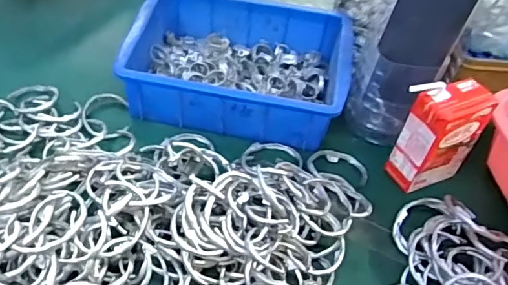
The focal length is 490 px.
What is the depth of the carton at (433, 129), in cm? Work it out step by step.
Endpoints: (459, 80), (422, 188)
Real span ≈ 11.5 cm
Span in the image = √((459 − 422)² + (188 − 80)²) = 114 px
Depth = focal length × real span / span in the image = 490 × 11.5 / 114 = 49.4 cm
